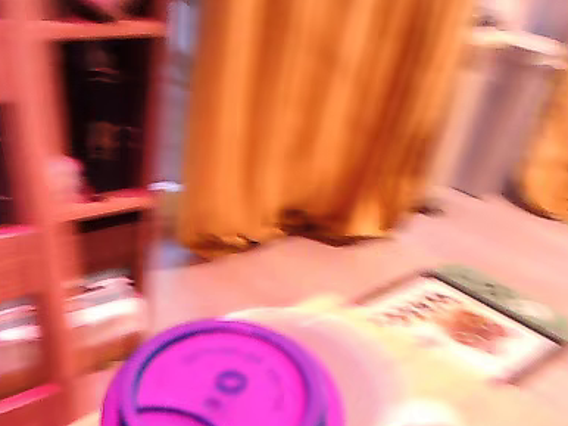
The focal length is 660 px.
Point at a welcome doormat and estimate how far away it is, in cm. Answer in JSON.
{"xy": [459, 311], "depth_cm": 178.4}
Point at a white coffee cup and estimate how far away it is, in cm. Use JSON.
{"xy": [381, 414], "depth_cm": 23.0}
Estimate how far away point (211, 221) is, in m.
1.818
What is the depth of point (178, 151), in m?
1.766
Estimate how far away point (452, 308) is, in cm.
179.5
